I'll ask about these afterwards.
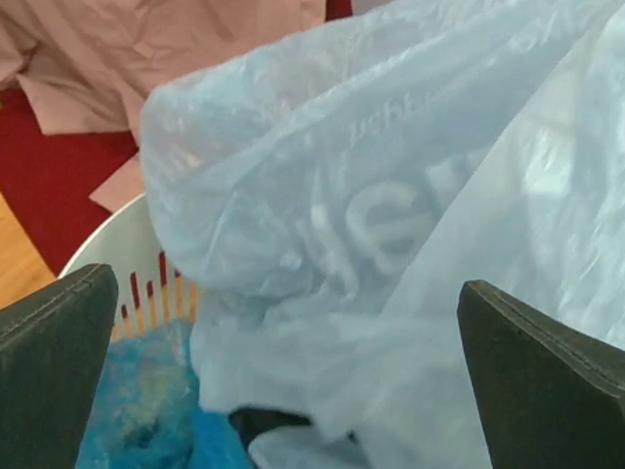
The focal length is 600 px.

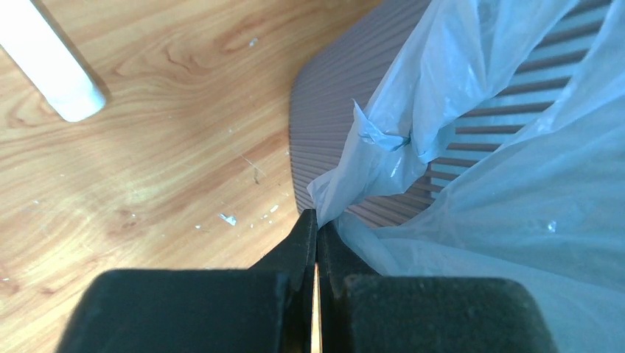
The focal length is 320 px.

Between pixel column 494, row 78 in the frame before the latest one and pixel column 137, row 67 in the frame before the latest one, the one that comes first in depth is pixel column 494, row 78 in the frame before the latest one.
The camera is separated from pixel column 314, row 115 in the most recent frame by 9.3 inches.
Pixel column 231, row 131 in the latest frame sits 11.1 inches from the camera.
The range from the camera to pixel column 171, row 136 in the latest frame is 10.3 inches.
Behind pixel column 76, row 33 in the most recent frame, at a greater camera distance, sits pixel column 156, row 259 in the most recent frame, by 1.6 inches.
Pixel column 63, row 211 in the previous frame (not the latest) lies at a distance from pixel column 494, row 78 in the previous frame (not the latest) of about 24.6 inches.
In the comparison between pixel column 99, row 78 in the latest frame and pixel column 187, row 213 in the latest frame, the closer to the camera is pixel column 99, row 78 in the latest frame.
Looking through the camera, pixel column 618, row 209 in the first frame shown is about 6.6 inches away.
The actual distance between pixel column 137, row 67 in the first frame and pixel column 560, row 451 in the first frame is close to 25.8 inches.
